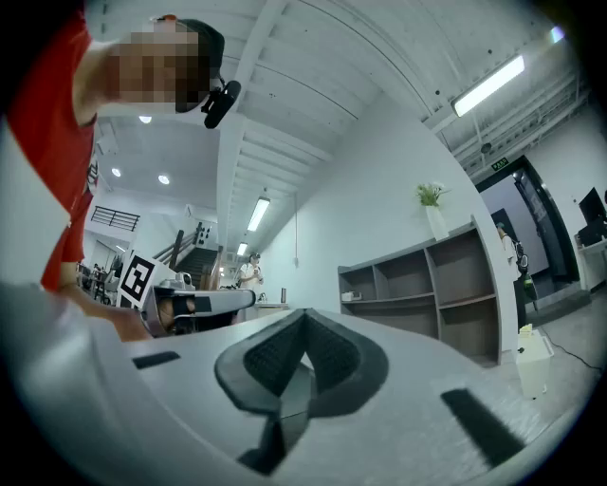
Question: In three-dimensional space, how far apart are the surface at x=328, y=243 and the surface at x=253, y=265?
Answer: About 1.77 m, straight-line.

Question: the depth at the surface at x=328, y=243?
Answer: 1.45 m or so.

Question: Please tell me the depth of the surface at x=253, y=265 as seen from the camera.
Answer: Somewhere near 2.64 m.

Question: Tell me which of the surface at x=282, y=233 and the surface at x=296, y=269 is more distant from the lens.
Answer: Looks like the surface at x=282, y=233.

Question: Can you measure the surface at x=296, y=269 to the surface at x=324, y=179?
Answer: Looks like 1.26 m.

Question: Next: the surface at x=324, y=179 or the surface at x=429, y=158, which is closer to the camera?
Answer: I'd say the surface at x=429, y=158.

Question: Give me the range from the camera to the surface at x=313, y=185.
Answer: Roughly 2.00 m.

